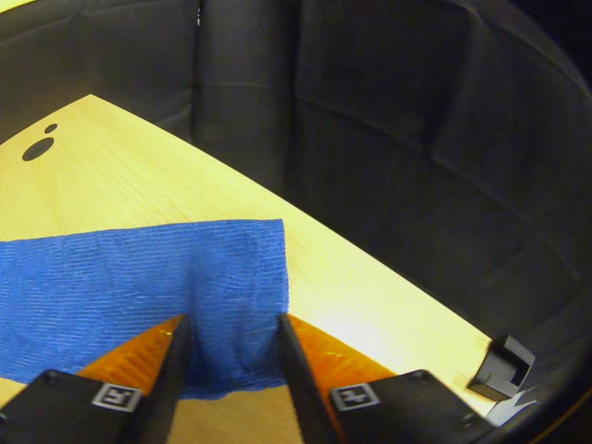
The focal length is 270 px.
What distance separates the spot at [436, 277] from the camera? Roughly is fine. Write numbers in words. sixty-nine centimetres
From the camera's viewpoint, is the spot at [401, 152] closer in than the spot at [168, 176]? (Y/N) N
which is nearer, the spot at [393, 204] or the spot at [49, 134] the spot at [49, 134]
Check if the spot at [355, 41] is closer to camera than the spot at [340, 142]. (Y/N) Y
